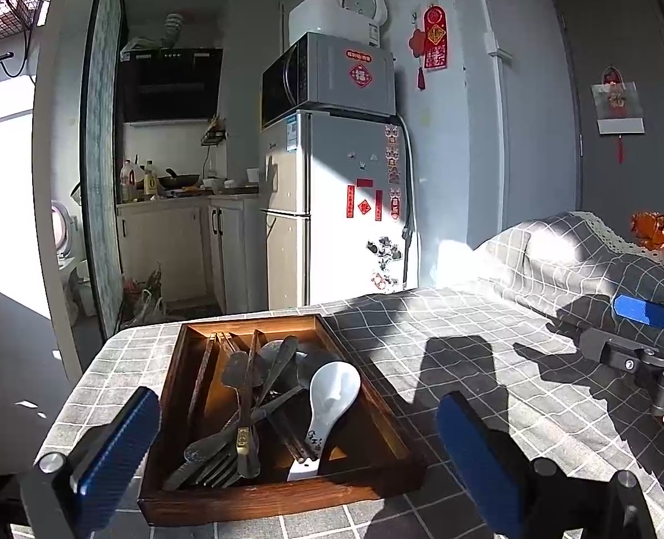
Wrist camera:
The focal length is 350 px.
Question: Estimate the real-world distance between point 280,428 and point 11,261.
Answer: Roughly 0.63 m.

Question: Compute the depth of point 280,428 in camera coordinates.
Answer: Roughly 0.23 m.

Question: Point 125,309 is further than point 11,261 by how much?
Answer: Roughly 1.24 m.

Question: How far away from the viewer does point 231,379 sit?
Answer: Roughly 0.28 m.

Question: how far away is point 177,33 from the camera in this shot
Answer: Roughly 1.94 m.

